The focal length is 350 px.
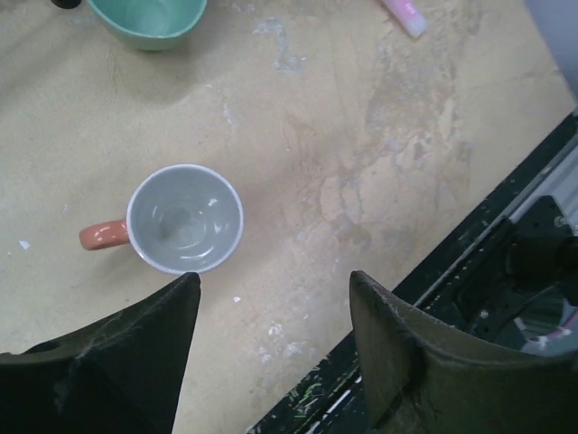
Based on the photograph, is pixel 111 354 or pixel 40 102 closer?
pixel 111 354

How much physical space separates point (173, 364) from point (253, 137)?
241mm

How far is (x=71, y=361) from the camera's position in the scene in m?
0.062

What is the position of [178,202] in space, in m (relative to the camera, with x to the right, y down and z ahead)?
(-0.094, -0.015, 0.287)

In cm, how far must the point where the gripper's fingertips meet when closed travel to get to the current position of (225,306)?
17.0

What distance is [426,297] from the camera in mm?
377

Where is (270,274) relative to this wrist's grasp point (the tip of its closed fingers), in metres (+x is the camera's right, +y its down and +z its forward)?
(-0.013, 0.024, 0.170)

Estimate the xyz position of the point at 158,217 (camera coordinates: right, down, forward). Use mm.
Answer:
(-106, -2, 276)

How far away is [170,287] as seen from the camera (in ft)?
0.397

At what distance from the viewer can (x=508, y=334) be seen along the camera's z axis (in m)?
0.399

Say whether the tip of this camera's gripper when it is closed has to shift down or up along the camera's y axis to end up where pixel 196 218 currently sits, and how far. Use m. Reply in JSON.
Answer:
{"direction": "up", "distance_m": 0.026}

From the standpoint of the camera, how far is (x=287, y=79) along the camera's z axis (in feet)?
1.109

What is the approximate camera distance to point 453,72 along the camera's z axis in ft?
1.352

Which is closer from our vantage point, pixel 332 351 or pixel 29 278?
pixel 29 278

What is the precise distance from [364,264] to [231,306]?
0.137 m

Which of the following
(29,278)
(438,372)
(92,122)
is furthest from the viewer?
(92,122)

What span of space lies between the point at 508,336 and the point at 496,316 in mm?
31

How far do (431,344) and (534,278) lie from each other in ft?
1.228

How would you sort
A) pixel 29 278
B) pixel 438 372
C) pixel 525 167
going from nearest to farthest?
pixel 438 372 → pixel 29 278 → pixel 525 167

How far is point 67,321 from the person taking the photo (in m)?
0.261

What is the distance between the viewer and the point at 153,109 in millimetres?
294

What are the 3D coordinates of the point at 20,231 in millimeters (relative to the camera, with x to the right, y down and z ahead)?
(-201, 9, 255)

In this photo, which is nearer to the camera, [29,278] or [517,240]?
[29,278]

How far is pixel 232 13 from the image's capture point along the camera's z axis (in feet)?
1.062

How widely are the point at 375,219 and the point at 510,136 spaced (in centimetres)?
23.0

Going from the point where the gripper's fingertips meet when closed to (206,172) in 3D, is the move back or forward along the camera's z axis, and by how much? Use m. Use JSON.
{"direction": "forward", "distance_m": 0.070}

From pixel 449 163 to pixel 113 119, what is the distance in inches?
13.58
